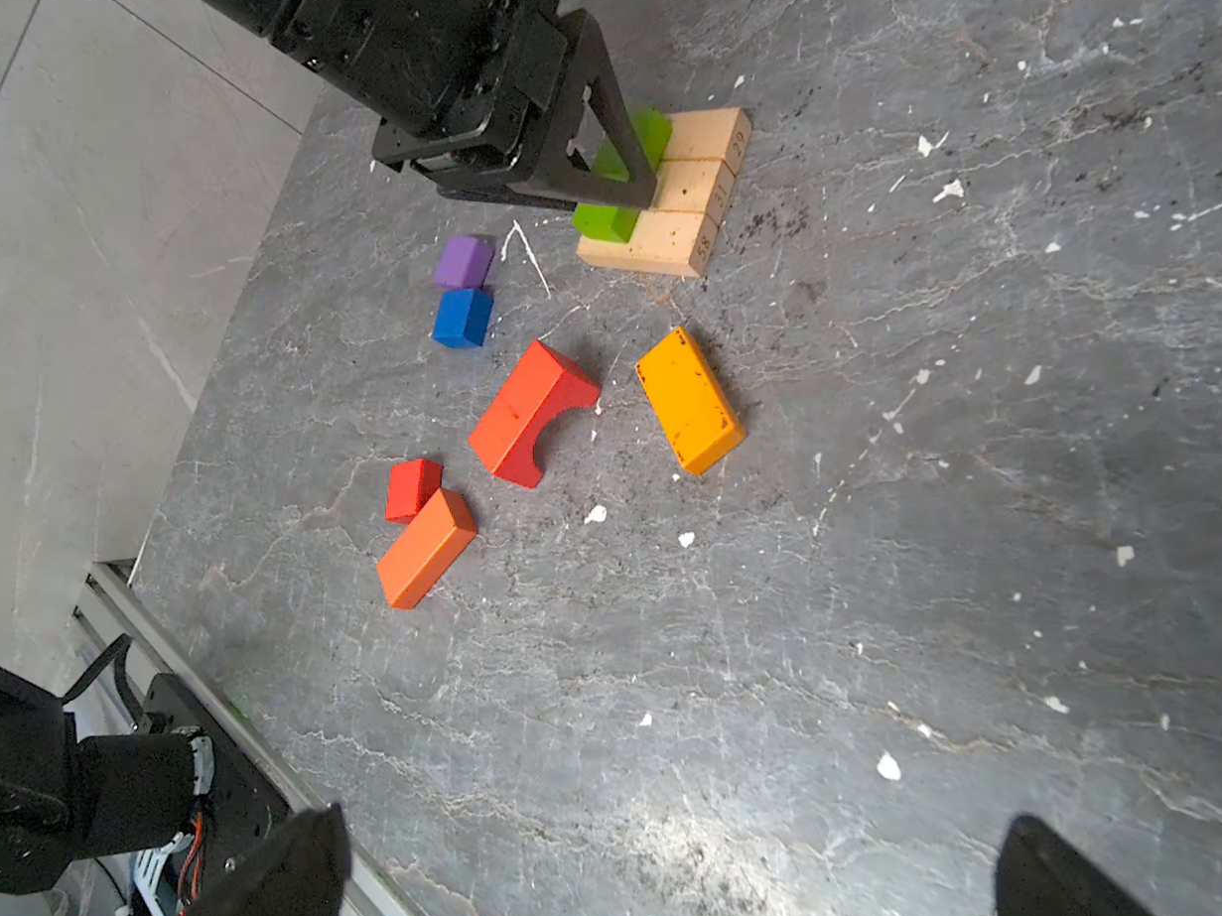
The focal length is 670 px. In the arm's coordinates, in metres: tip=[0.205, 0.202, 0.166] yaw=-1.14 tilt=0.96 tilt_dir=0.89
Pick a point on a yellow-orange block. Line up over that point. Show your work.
Yellow-orange block: at (689, 401)
Where the gripper would land: (913, 774)
Offset right in the picture ≈ -0.073 m
Offset up in the picture ≈ 0.137 m
Picture right, in the arm's axes = (cos(yaw), sin(yaw)) = (cos(-1.14), sin(-1.14)) = (0.418, -0.909)
Picture up, in the arm's axes = (-sin(yaw), cos(yaw)) = (0.909, 0.418)
Move = offset right · picture right + offset up · picture up = -0.073 · (0.418, -0.909) + 0.137 · (0.909, 0.418) = (0.094, 0.124) m
New position = tip + move = (0.205, 0.202) + (0.094, 0.124) = (0.299, 0.326) m
Length of the move = √(0.094² + 0.124²) = 0.156 m
Lined up already (within 0.02 m)? 0.156 ≥ 0.02, so no
